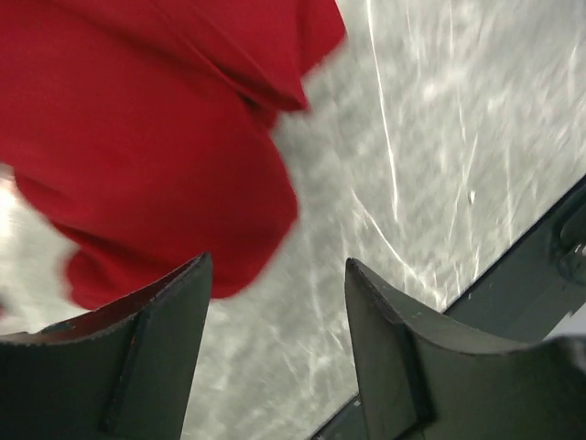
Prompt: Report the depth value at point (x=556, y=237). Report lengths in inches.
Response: 14.3 in

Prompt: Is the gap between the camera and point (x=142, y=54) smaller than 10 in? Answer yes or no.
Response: yes

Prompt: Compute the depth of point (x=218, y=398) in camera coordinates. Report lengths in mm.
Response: 256 mm

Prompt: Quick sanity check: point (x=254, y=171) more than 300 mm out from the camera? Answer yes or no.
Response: no

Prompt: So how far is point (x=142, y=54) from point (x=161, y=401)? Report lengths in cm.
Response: 14.0 cm

